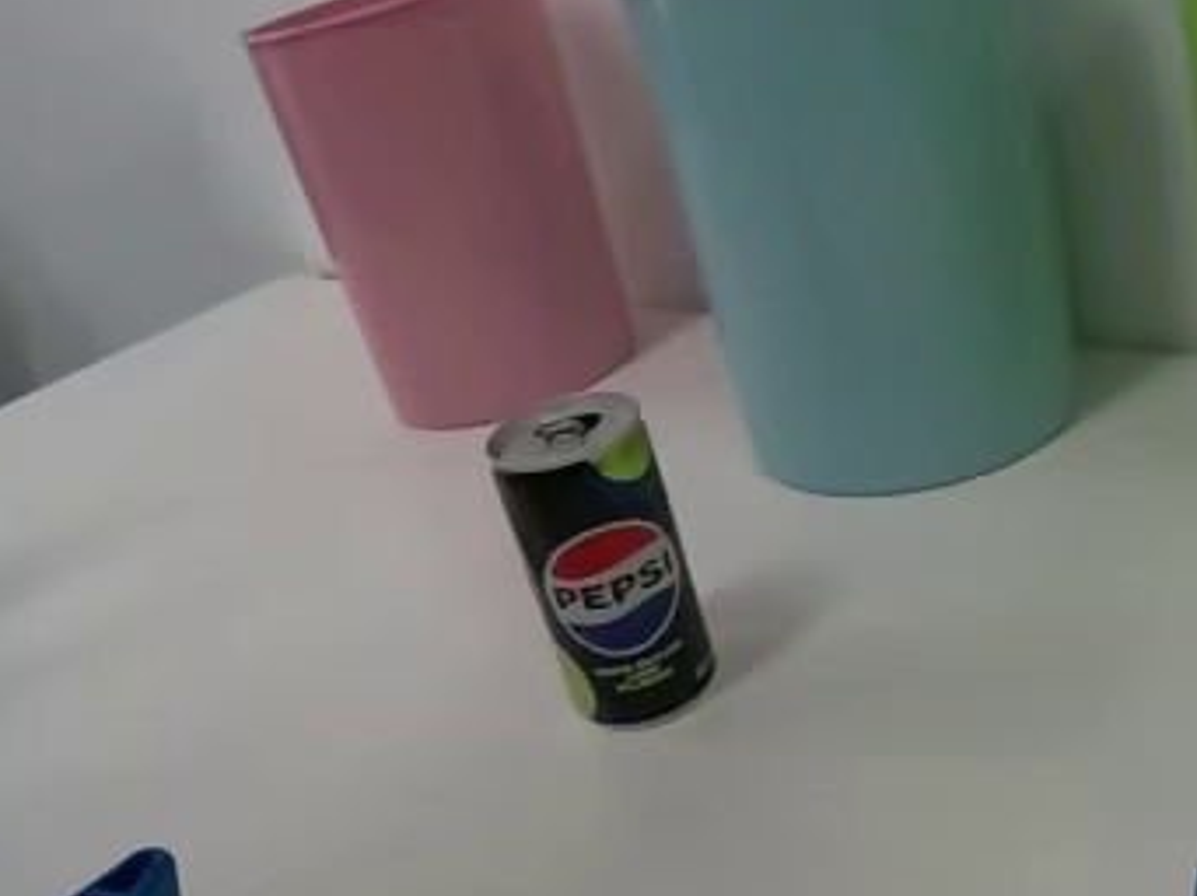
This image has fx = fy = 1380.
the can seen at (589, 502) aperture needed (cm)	4.9
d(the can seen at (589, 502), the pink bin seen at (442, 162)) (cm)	32.1
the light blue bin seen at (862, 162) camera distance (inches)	19.8
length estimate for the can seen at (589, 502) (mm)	113
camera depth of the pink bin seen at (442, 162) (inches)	27.1
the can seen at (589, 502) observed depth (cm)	42.9
